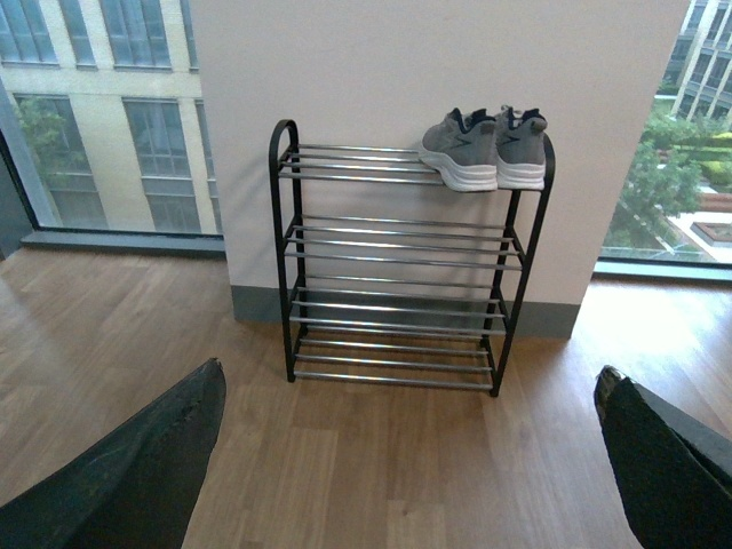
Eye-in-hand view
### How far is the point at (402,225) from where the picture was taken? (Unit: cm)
103.5 centimeters

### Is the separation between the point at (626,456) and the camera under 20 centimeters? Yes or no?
yes

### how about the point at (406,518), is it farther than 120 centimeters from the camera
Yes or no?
no

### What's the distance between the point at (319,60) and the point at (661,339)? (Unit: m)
1.027 meters

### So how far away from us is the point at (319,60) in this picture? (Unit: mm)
834 millimeters

